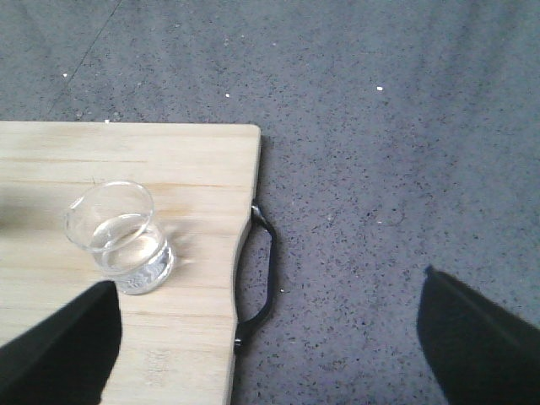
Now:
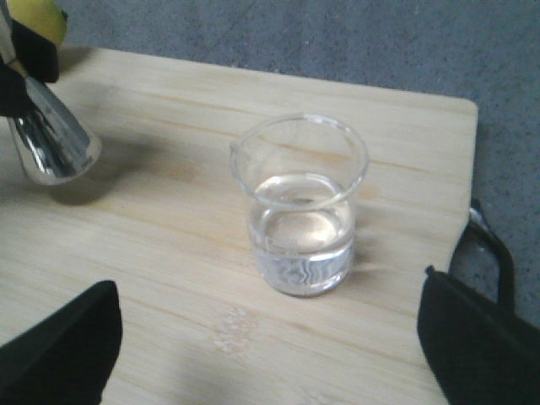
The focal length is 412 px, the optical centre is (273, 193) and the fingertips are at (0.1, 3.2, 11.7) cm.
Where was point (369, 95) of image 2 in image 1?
[184, 131]
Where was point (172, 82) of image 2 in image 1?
[24, 144]
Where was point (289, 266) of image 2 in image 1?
[129, 277]
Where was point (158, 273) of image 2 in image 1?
[38, 303]
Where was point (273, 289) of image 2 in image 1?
[124, 294]
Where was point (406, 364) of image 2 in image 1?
[208, 318]
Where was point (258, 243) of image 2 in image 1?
[105, 268]
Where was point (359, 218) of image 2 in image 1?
[178, 230]
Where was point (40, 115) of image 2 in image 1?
out of view
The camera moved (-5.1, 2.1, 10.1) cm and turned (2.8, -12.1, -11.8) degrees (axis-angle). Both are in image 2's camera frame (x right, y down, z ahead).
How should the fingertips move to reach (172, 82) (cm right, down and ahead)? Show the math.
Match in image 1: (24, 144)
Lens distortion: small
With the camera's turn undone = (24, 144) rotated by (-2.8, 12.1, 11.8) degrees = (143, 131)
Parallax in y = 131 − 82 = 49 px
Pixels from centre = 131 − 193 = -62 px
Depth = (focal length × move down − pixels from centre × move ahead) / parallax = (412 × 2.1 − (-62) × 10.1) / 49 = (865.2 − (-626.2)) / 49 = 1491.4 / 49 = 30.4 cm
Right of the camera = (x − centre x) × depth / focal length = (172 − 273) × 30.4 / 412 = -7.5 cm
Down from the camera = (y − centre y) × depth / focal length = (82 − 193) × 30.4 / 412 = -8.2 cm
From the fingertips = (right, down, depth) − fingertips = (-7.5, -8.2, 30.4) − (0.1, 3.2, 11.7) = (-7.6, -11.4, 18.7) cm
Between the fingers? no
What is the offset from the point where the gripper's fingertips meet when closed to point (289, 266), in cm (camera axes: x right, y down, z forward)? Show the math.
Match in image 1: (129, 277)
Lens distortion: small
With the camera's turn undone = (129, 277) rotated by (-2.8, 12.1, 11.8) degrees = (205, 272)
Parallax in x = 205 − 289 = -84 px
Pixels from centre = 205 − 273 = -68 px
Depth = (focal length × move right − pixels from centre × move ahead) / parallax = (412 × (-5.1) − (-68) × 10.1) / (-84) = (-2101.2 − (-686.8)) / (-84) = -1414.4 / (-84) = 16.8 cm
Right of the camera = (x − centre x) × depth / focal length = (289 − 273) × 16.8 / 412 = 0.7 cm
Down from the camera = (y − centre y) × depth / focal length = (266 − 193) × 16.8 / 412 = 3.0 cm
From the fingertips = (right, down, depth) − fingertips = (0.7, 3.0, 16.8) − (0.1, 3.2, 11.7) = (0.6, -0.2, 5.1) cm
Between the fingers? no
